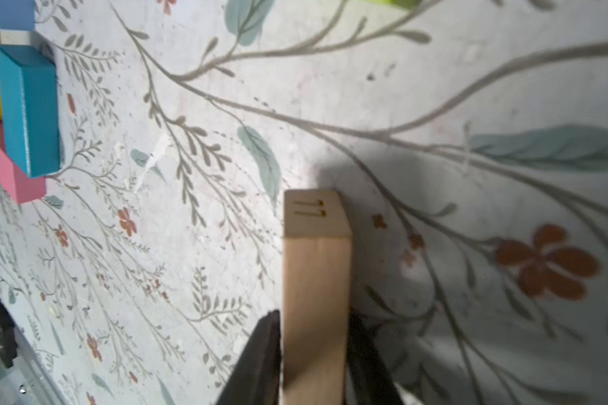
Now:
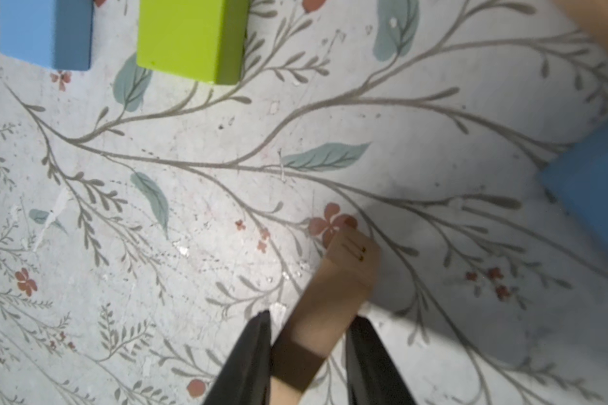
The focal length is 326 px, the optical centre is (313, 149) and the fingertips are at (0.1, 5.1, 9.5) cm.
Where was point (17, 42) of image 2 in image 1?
out of view
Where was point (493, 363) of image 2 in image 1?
out of view
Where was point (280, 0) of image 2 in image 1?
out of view
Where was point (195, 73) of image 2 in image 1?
out of view
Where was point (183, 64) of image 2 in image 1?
out of view
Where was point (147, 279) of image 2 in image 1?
[246, 255]
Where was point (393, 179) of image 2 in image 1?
out of view
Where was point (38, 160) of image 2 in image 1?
[140, 96]
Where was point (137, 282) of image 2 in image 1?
[235, 254]
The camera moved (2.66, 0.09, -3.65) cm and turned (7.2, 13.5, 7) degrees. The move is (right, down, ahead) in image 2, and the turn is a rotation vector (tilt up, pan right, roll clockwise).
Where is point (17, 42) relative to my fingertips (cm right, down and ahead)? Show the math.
Same point in image 1: out of view, so can't triangulate
Depth by eye ~ 11.9 cm
Right of the camera ~ -10.8 cm
Down from the camera ~ -3.7 cm
From the fingertips = (right, down, depth) - fingertips = (-10.8, -3.7, 11.9) - (0.1, 5.1, 9.5) = (-10.9, -8.8, 2.4) cm
Between the fingers? no
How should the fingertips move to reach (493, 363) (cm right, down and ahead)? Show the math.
Same point in image 1: out of view, so can't triangulate
Depth by eye ~ 9.9 cm
Right of the camera ~ 5.5 cm
Down from the camera ~ 6.1 cm
From the fingertips = (right, down, depth) - fingertips = (5.5, 6.1, 9.9) - (0.1, 5.1, 9.5) = (5.4, 1.0, 0.4) cm
Between the fingers? no
